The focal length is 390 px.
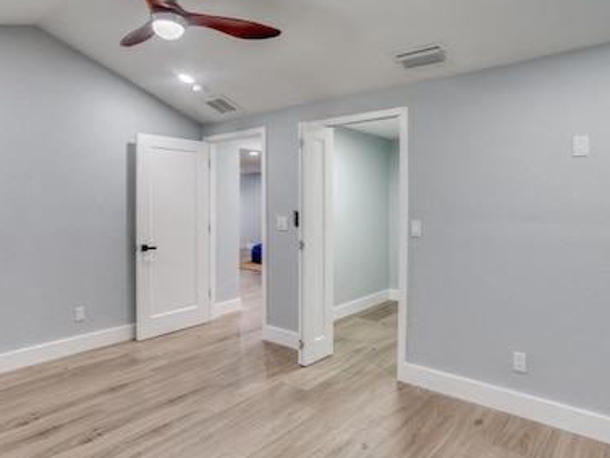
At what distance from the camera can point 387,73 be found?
3.12m

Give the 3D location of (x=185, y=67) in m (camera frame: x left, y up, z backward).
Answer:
(1.12, 1.49, -3.49)

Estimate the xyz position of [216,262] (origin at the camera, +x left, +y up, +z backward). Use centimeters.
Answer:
(117, -42, -499)

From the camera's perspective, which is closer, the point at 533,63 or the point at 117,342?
the point at 533,63

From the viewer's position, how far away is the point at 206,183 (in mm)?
4622

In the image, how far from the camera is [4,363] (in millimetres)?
3182

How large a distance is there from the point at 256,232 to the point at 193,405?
28.8ft

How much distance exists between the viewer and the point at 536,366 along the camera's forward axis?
2793 millimetres

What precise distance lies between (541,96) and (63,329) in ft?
14.2

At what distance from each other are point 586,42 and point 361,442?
2786 millimetres

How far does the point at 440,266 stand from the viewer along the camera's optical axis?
3139 mm

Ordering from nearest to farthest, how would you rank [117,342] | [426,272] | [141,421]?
1. [141,421]
2. [426,272]
3. [117,342]

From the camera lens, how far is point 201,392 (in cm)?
301

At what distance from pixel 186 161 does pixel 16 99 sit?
170 centimetres

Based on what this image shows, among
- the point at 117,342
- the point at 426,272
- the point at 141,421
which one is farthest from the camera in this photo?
the point at 117,342

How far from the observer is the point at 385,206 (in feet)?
19.6

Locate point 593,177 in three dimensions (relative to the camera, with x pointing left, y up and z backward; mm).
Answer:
(-1750, 326, -2571)

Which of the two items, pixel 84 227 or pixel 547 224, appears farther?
pixel 84 227

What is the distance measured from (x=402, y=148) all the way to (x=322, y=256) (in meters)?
1.23

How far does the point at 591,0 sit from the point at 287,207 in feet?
8.82

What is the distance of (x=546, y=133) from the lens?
2705 mm

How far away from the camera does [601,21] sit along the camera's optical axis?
234cm

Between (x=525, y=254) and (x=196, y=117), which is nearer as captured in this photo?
(x=525, y=254)
